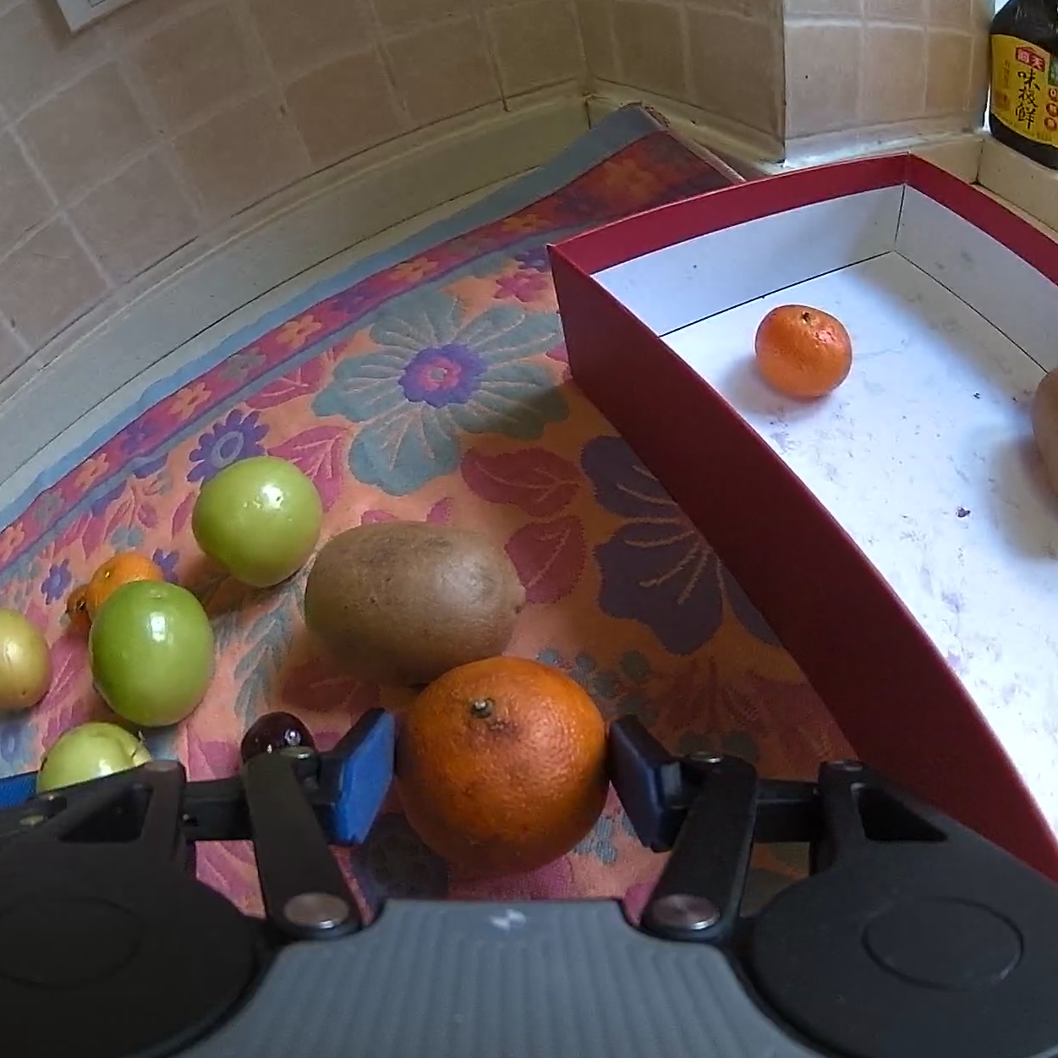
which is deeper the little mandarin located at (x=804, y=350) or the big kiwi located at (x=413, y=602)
It would be the little mandarin.
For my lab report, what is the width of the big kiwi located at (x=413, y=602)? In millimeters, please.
I'd say 66 mm.
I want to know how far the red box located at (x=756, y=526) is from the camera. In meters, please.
0.172 m from the camera.
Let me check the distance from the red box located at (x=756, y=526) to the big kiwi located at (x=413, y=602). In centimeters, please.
About 10.0 cm apart.
